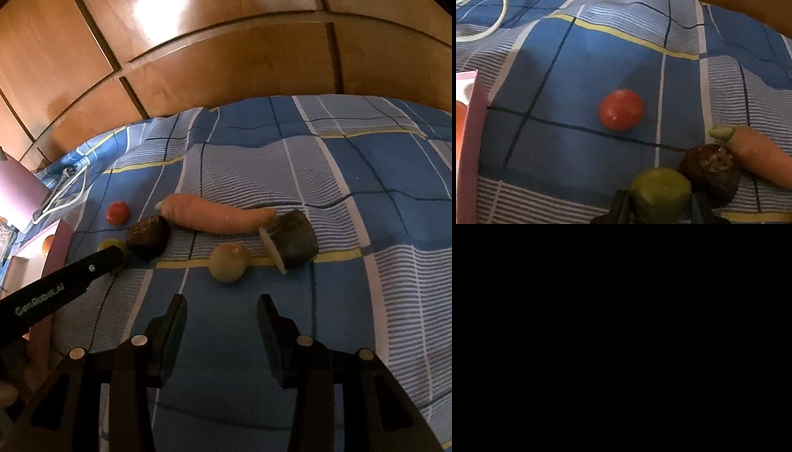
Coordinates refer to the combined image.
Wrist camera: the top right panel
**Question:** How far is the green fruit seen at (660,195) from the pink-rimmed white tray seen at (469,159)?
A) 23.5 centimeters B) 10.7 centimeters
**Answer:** B)

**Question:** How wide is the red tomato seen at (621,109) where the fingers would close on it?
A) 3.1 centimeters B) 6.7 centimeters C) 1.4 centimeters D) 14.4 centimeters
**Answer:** A)

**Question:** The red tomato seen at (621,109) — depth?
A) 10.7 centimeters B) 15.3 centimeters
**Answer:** B)

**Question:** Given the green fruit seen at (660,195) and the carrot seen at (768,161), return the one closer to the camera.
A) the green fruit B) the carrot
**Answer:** A)

